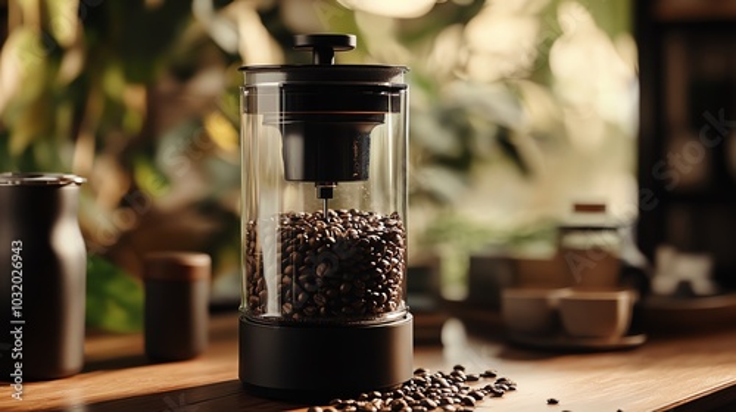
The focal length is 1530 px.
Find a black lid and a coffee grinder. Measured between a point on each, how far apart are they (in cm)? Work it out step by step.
Black lid: pixel (324, 66), depth ≈ 103.9 cm
Coffee grinder: pixel (323, 225), depth ≈ 106.5 cm
Offset across the image ≈ 10.9 cm
Depth offset = 106.5 − 103.9 = 2.6 cm
Total distance = √(offset across the image² + depth offset²) = √(10.9² + 2.6²) = 11.2 cm
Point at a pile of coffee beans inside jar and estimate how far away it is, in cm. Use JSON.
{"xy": [330, 265], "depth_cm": 105.2}
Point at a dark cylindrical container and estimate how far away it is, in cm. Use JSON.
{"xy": [175, 305], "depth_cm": 119.1}
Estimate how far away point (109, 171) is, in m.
1.412
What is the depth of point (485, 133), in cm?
154.2
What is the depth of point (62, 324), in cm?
110.8
